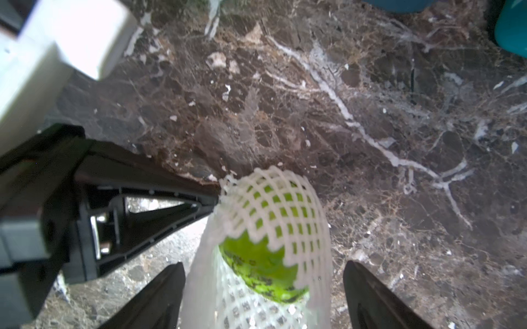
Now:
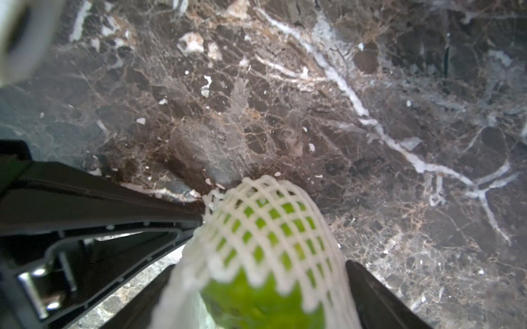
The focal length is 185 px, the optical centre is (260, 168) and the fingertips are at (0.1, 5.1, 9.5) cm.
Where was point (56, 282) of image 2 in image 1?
[107, 234]
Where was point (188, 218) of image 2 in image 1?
[207, 194]
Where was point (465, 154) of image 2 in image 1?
[431, 152]
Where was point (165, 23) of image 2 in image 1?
[197, 45]
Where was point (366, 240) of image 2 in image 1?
[352, 221]
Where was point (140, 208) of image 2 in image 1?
[172, 181]
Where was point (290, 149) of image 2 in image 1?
[290, 144]
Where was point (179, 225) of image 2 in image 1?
[200, 200]
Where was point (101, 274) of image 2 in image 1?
[136, 236]
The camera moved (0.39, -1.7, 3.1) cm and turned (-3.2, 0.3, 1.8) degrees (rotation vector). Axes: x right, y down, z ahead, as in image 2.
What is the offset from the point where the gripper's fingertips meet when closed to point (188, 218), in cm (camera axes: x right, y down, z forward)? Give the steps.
Same point in image 1: (207, 194)
Lens distortion: small
With the camera's turn undone = (207, 194) rotated by (3.2, -0.3, -1.8) degrees = (207, 185)
Disparity in y = 185 - 218 = -33 px
Pixels from centre = 185 - 168 = 17 px
Depth = (focal length × move down - pixels from centre × move ahead) / disparity = (185 × (-1.7) - 17 × 3.1) / (-33) = (-314.5 - 52.7) / (-33) = -367.2 / (-33) = 11.1 cm
Right of the camera ≈ -4.4 cm
Down from the camera ≈ 2.8 cm
From the fingertips = (right, down, depth) - fingertips = (-4.4, 2.8, 11.1) - (0.1, 5.1, 9.5) = (-4.5, -2.3, 1.6) cm
Would closing now pinch that exact spot? no
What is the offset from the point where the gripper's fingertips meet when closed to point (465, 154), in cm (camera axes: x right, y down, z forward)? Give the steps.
Same point in image 1: (431, 152)
Lens distortion: small
With the camera's turn undone = (431, 152) rotated by (3.2, -0.3, -1.8) degrees = (430, 136)
Disparity in x = 430 - 465 = -35 px
Pixels from centre = 430 - 260 = 170 px
Depth = (focal length × move right - pixels from centre × move ahead) / disparity = (185 × 0.39 - 170 × 3.1) / (-35) = (72.15 - 527) / (-35) = -454.85 / (-35) = 13.0 cm
Right of the camera = (x - centre x) × depth / focal length = (465 - 260) × 13.0 / 185 = 14.4 cm
Down from the camera = (y - centre y) × depth / focal length = (154 - 168) × 13.0 / 185 = -1.0 cm
From the fingertips = (right, down, depth) - fingertips = (14.4, -1.0, 13.0) - (0.1, 5.1, 9.5) = (14.3, -6.1, 3.5) cm
Would closing now pinch that exact spot? no
